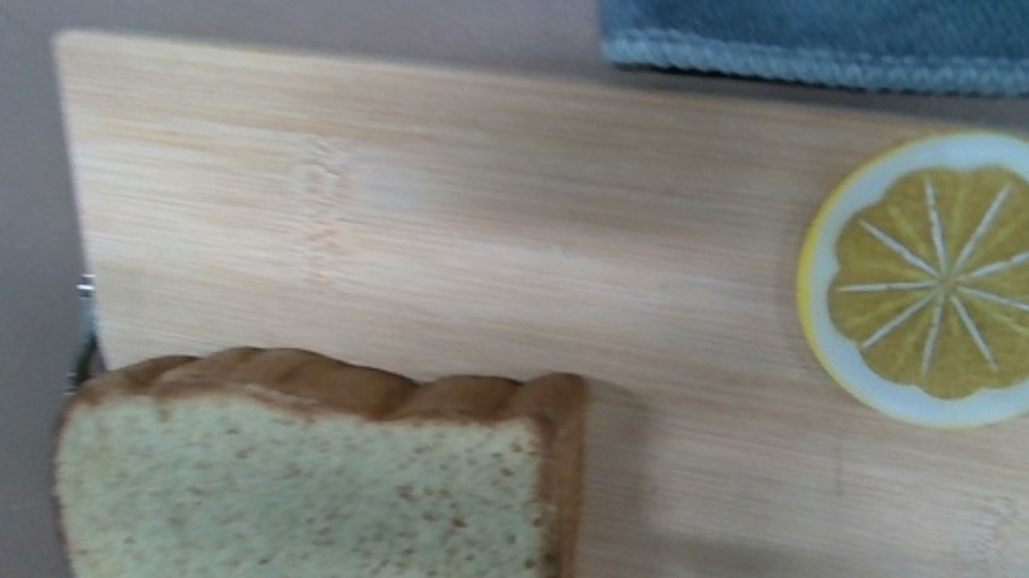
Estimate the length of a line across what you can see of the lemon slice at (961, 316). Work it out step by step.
True size ≈ 5.8 cm
Edges: (961, 133), (961, 424)
Apparent size = 424 − 133 = 291 px
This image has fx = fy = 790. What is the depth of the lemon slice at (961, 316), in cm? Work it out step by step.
Distance = focal length × true size ÷ apparent size = 790 × 5.8 ÷ 291 = 15.7 cm
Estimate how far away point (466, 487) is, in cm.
17.7
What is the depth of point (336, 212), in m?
0.181
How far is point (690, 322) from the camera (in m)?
0.169
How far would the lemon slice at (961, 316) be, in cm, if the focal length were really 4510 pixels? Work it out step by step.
Distance = focal length × true size ÷ apparent size = 4510 × 5.8 ÷ 291 = 89.9 cm
